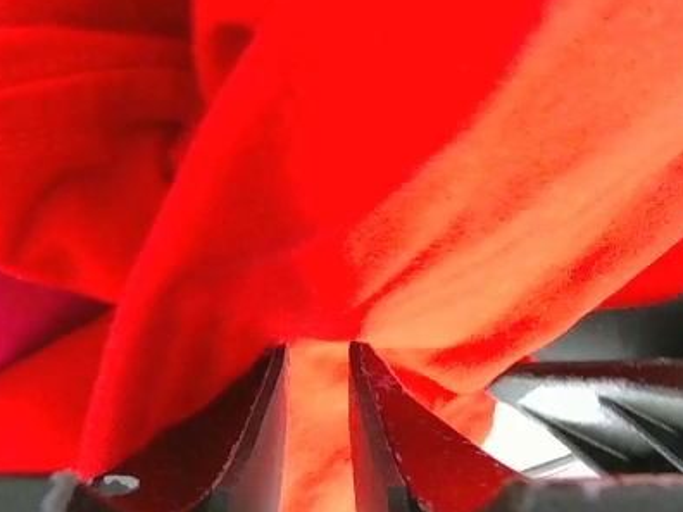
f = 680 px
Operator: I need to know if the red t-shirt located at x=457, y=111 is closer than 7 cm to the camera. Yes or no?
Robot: No
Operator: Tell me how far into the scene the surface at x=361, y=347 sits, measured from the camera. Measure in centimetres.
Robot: About 13.7 cm
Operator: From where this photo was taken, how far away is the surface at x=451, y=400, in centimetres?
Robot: About 21.2 cm
